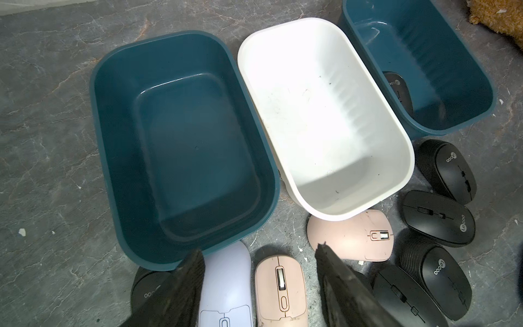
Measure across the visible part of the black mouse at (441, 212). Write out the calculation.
True span ≈ 5.8 cm
Edge pixels: (429, 237), (449, 198)
Span in pixels = sqrt((449 - 429)^2 + (237 - 198)^2) = 44 px
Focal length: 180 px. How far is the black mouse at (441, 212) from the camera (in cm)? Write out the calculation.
Depth = focal length * true span / span in pixels = 180 * 5.8 / 44 = 23.7 cm
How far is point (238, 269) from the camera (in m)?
0.205
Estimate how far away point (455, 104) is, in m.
0.288
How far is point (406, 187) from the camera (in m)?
0.280
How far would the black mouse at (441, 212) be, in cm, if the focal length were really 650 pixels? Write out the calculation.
Depth = focal length * true span / span in pixels = 650 * 5.8 / 44 = 85.7 cm
